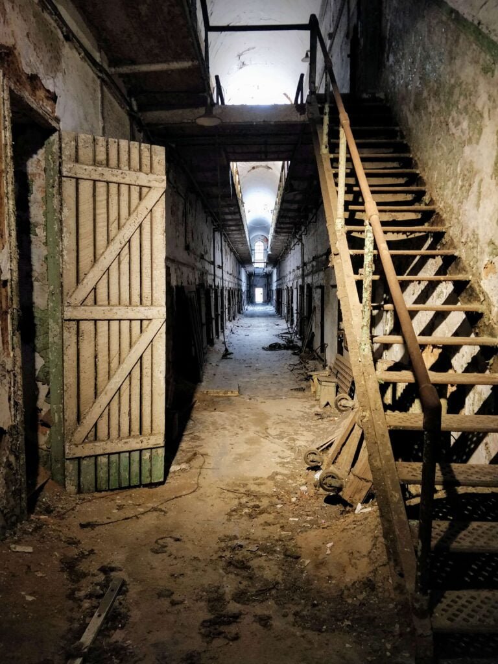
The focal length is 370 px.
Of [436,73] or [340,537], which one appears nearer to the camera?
[340,537]

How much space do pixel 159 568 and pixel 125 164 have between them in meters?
3.93

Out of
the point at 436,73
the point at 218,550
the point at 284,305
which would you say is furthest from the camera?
the point at 284,305

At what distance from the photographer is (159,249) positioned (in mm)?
4254

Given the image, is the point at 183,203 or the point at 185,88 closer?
the point at 185,88

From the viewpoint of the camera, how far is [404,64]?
238 inches

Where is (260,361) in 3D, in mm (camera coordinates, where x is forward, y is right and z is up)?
(12086, 387, -951)

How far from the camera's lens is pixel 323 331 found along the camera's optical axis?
10.4 metres

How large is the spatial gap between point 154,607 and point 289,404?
536cm

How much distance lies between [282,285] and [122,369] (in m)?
23.9

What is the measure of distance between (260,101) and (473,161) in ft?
45.9

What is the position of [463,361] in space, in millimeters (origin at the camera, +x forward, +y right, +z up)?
(3871, 2214, -305)

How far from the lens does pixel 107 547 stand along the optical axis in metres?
3.20

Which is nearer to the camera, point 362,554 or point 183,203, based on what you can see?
point 362,554

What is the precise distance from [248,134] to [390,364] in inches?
204

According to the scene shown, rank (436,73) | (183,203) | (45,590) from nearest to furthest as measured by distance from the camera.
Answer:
1. (45,590)
2. (436,73)
3. (183,203)

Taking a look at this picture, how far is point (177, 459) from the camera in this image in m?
5.15

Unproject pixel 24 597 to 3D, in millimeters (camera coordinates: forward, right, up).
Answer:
(2586, -1546, -1832)

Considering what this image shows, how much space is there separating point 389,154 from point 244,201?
22.2 metres

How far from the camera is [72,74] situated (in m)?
4.06

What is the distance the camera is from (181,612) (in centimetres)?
251

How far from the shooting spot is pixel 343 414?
6.78m

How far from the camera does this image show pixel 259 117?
628cm
